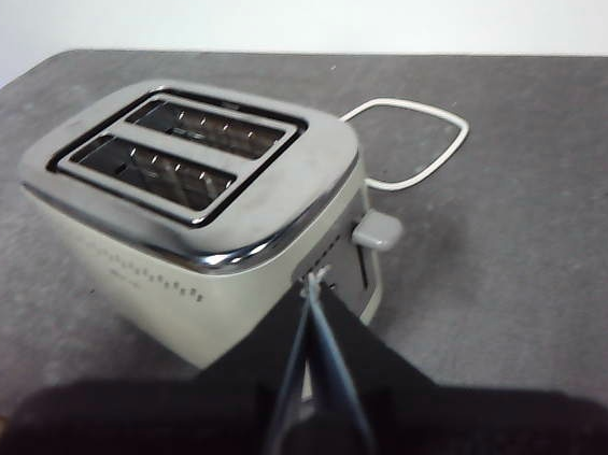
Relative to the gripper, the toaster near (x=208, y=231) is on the left.
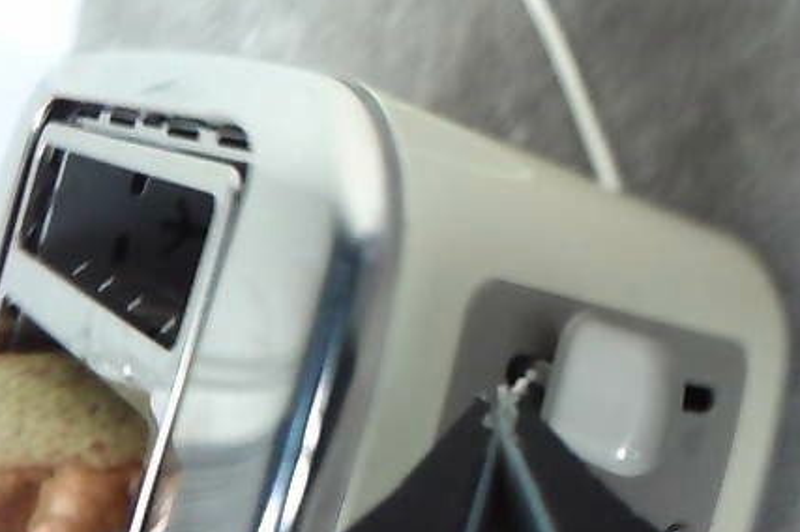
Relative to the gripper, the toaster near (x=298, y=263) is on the left.
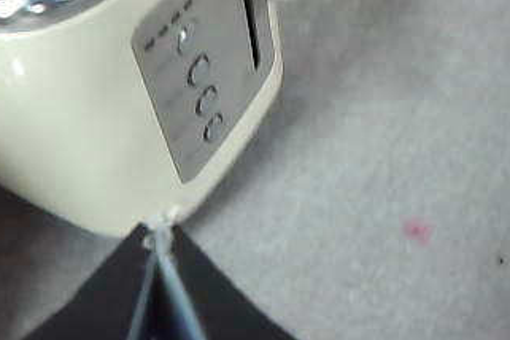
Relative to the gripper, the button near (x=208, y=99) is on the right.
